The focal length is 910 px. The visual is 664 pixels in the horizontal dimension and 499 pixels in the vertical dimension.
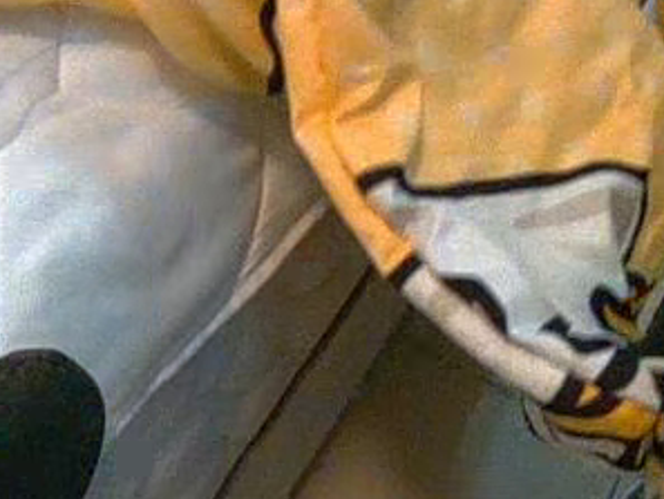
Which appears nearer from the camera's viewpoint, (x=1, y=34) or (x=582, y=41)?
(x=1, y=34)

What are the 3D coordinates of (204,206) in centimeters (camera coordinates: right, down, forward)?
(-4.8, -1.5, 34.7)

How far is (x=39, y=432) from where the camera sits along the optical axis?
85 millimetres

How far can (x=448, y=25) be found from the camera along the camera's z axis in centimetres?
32.2

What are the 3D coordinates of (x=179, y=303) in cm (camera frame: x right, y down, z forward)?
(-5.9, 2.1, 35.1)

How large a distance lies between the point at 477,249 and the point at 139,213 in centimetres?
12.2

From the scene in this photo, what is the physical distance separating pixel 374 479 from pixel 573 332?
60.2 centimetres

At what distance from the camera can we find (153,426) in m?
0.375

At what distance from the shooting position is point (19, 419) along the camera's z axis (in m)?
0.082

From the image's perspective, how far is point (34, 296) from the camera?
29.0 centimetres

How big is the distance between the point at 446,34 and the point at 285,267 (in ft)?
0.437

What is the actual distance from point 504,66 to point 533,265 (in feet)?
0.282

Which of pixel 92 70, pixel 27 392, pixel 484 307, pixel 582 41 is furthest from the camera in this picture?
pixel 582 41

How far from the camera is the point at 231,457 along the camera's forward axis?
20.45 inches

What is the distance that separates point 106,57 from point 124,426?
0.453 feet

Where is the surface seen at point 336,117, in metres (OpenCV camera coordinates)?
(0.001, -0.039, 0.282)

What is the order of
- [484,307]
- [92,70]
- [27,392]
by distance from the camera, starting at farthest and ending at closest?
[92,70] > [484,307] > [27,392]

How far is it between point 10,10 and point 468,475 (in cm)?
65.9

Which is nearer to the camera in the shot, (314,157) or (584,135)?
(314,157)

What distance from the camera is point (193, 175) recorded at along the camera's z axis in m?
0.339

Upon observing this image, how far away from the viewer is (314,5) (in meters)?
0.274

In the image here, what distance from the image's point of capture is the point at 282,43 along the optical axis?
0.918 feet
